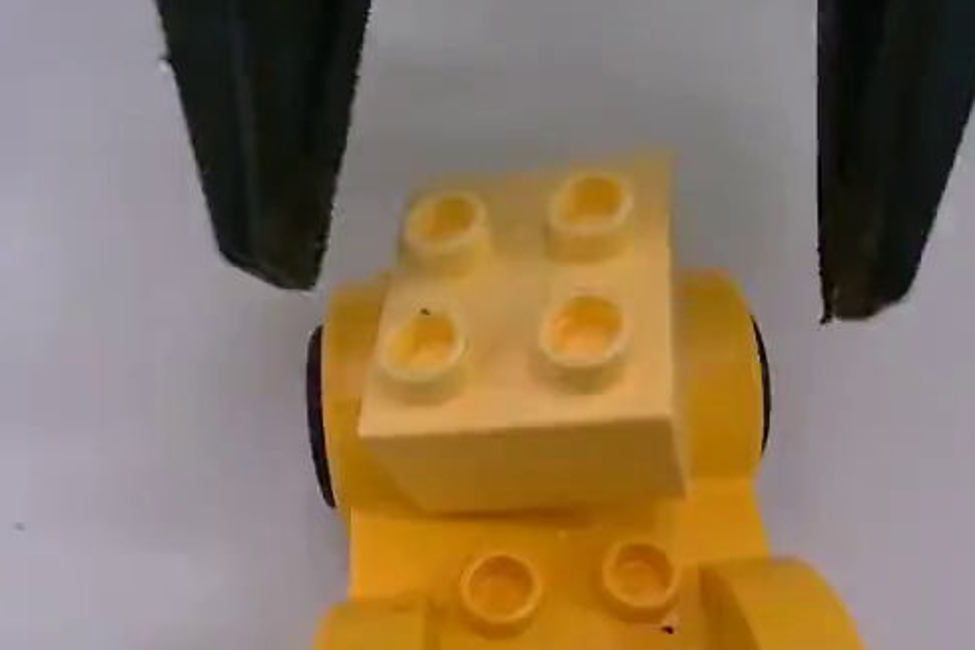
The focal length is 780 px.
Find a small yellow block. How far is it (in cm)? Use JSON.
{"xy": [523, 371], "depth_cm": 7.7}
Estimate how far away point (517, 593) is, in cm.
8.4
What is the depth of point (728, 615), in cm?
7.9
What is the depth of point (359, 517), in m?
0.091
